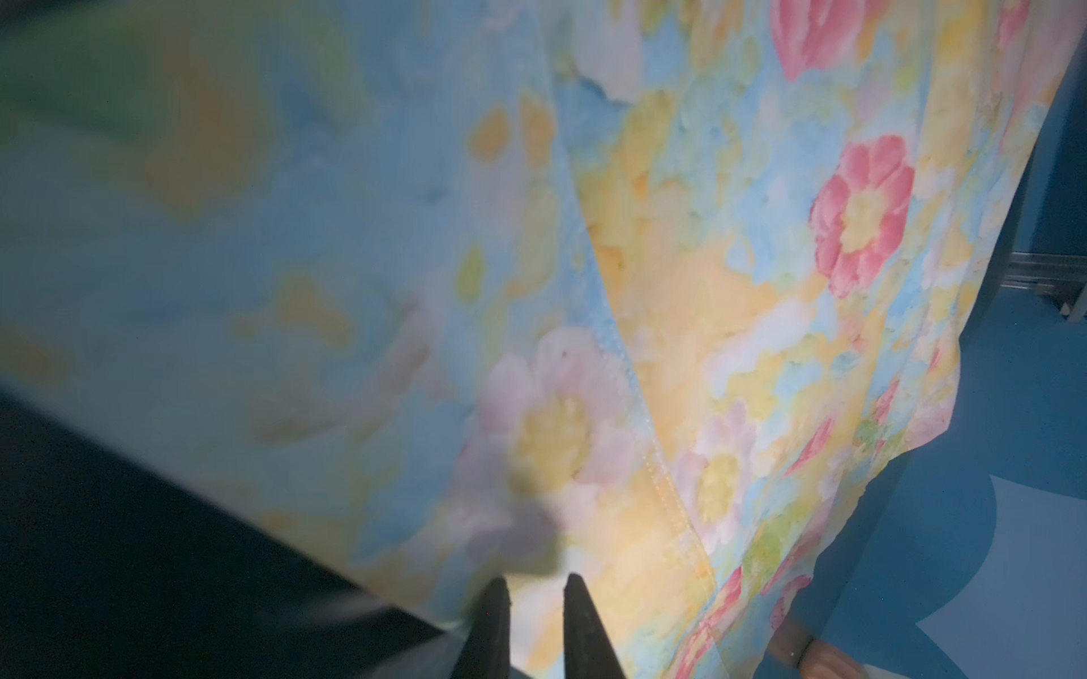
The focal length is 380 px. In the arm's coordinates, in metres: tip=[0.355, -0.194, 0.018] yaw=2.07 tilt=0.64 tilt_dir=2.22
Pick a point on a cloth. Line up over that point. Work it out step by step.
Cloth: at (515, 288)
Going straight down, the gripper lands at: (533, 559)
Gap right in the picture ≈ -0.003 m
Gap up in the picture ≈ 0.065 m
Picture right, in the arm's axes = (cos(yaw), sin(yaw)) = (cos(2.07), sin(2.07)) = (-0.479, 0.878)
Picture up, in the arm's axes = (-sin(yaw), cos(yaw)) = (-0.878, -0.479)
Move = gap right * picture right + gap up * picture up = -0.003 * (-0.479, 0.878) + 0.065 * (-0.878, -0.479) = (-0.056, -0.034) m
New position = tip + move = (0.355, -0.194) + (-0.056, -0.034) = (0.299, -0.228) m
Length of the move = sqrt((-0.056)^2 + (-0.034)^2) = 0.066 m
Lined up before the move (within 0.02 m)? 0.066 >= 0.02, so no
